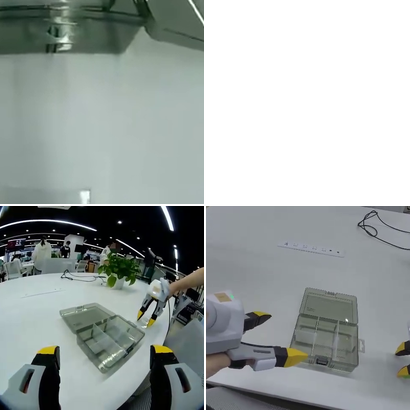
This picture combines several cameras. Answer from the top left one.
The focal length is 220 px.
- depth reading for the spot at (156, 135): 6.1 inches
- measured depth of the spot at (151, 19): 5.3 inches
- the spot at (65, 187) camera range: 4.9 inches
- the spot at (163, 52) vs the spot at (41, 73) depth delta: 1.5 inches
